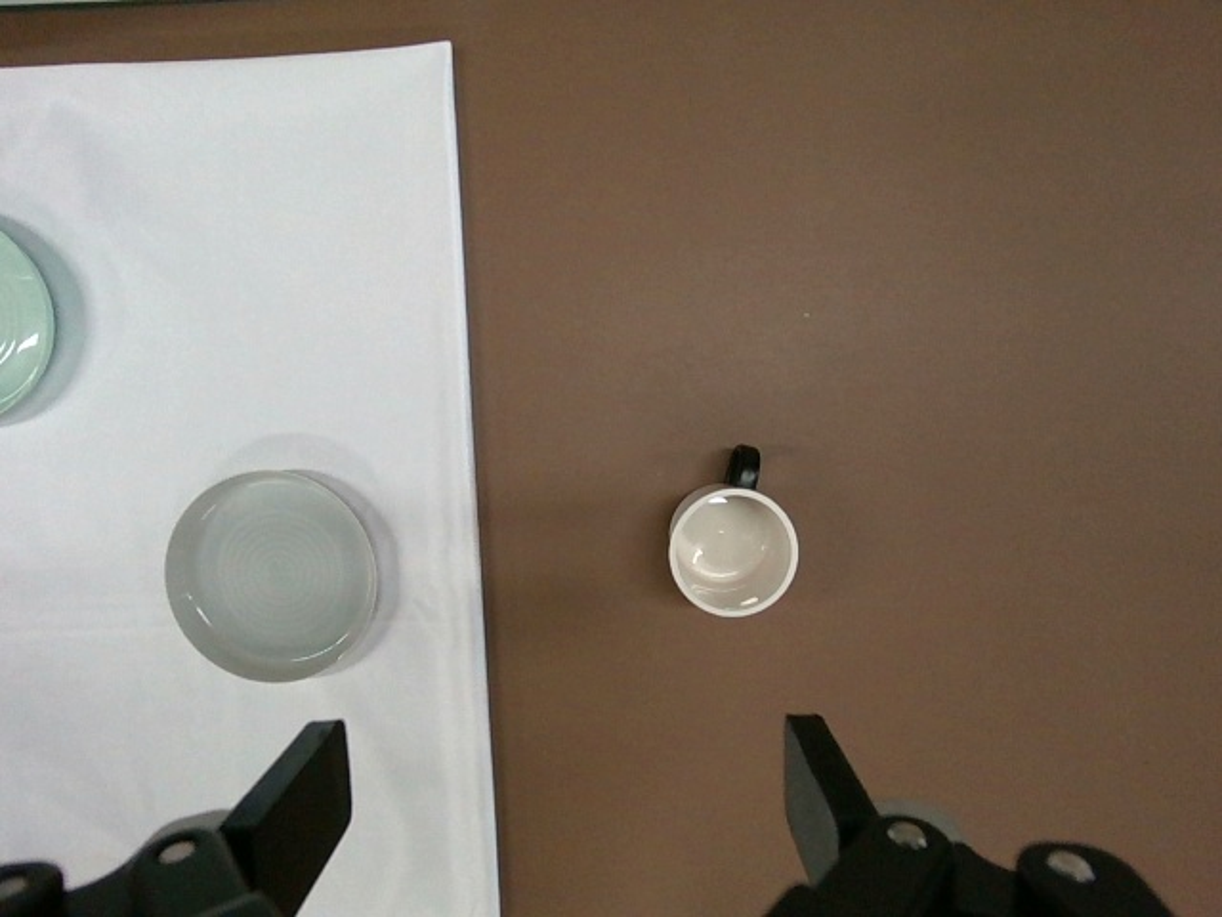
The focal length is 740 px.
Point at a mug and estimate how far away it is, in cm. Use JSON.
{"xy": [732, 535], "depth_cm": 62.7}
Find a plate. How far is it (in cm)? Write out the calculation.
Location: (270, 554)
Endpoints: (270, 472), (270, 681)
Apparent size = 681 - 472 = 209 px
Actual size ~ 18.1 cm
Depth = focal length * actual size / apparent size = 740 * 18.1 / 209 = 64.1 cm
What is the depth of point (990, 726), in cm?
63.6
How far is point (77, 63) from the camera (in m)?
0.62
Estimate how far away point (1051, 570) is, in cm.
62.4
